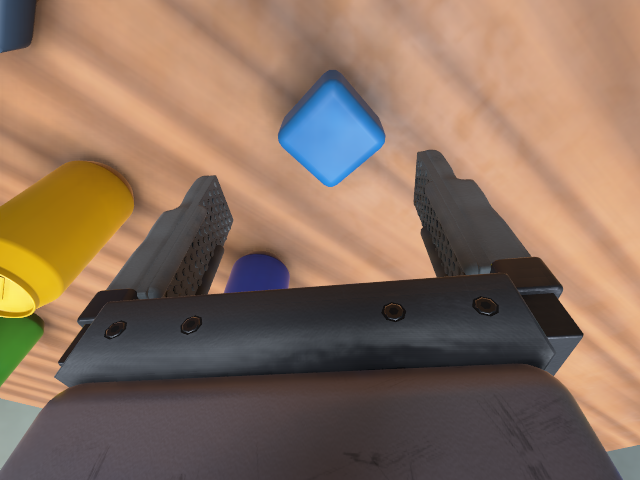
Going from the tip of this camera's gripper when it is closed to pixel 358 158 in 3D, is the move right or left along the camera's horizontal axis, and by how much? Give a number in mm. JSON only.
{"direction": "right", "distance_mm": 27}

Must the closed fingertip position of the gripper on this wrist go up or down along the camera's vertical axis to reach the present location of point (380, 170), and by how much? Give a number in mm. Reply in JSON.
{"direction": "up", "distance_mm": 31}

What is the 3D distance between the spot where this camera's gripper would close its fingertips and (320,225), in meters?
0.14

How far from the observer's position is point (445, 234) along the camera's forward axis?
107 mm

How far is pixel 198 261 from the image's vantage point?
0.12m

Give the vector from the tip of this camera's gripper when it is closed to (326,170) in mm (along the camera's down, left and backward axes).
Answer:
(-22, -6, -54)

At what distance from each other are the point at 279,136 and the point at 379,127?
0.06 metres

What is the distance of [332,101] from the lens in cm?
17.7

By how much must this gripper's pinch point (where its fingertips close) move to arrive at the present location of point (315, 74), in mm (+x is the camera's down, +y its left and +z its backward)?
(-86, 2, -53)

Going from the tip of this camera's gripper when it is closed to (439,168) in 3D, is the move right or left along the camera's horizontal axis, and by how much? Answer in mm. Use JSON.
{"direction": "right", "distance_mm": 49}

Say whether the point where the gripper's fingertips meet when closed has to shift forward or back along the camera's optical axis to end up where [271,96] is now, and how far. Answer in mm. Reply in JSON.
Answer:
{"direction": "forward", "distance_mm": 63}

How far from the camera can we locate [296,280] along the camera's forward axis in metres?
0.34

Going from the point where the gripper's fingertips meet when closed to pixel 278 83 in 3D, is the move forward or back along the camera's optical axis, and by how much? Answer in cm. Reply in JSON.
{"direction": "forward", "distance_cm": 5.7}

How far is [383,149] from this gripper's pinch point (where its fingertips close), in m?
0.11

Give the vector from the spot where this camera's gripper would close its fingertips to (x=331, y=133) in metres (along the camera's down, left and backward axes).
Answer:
(-0.041, -0.009, -0.038)

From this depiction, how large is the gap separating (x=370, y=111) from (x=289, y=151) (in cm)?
5.9

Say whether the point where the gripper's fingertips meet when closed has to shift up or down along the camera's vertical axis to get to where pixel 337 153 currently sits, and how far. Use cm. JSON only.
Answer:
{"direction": "up", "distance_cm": 3.1}

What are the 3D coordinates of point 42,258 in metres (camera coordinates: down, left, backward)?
(0.011, 0.164, -0.179)

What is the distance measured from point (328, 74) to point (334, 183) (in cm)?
6.8

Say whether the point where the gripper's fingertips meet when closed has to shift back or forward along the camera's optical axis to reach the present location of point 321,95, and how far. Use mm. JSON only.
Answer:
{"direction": "forward", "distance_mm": 26}
